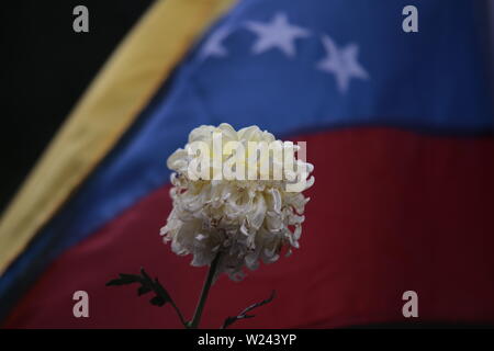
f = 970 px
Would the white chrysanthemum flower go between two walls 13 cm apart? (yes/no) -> yes
